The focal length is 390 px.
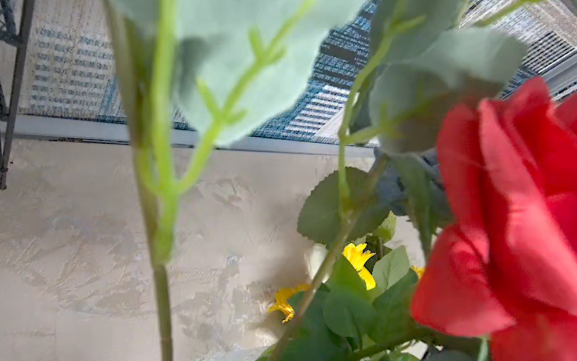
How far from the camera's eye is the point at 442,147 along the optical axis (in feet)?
0.30

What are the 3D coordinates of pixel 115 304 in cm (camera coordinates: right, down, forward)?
(-16.6, 11.4, 37.0)

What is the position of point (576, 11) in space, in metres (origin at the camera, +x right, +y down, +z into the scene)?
(0.413, -0.221, 0.569)

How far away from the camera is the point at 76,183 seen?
15.79 inches

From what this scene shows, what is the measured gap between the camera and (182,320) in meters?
0.40

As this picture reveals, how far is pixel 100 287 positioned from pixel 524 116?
38.3cm

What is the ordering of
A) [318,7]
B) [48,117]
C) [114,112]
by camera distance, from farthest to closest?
[114,112] > [48,117] > [318,7]

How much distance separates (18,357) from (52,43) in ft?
0.82

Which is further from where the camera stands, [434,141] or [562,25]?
[562,25]

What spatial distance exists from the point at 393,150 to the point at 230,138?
0.175ft

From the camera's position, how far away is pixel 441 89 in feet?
0.31

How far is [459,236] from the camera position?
0.289 ft

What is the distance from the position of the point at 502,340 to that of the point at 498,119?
0.155ft

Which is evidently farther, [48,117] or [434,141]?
[48,117]

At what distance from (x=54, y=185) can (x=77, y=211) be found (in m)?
0.03

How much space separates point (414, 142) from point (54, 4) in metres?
0.33

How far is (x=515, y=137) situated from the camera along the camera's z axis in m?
0.08

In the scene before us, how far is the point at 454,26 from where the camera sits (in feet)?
0.31

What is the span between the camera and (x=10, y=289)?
0.33 m

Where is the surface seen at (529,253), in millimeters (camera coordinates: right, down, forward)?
(47, 13, 73)

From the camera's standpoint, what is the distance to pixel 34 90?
15.37 inches

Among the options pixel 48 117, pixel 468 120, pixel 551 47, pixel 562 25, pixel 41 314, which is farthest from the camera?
pixel 551 47

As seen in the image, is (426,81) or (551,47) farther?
(551,47)
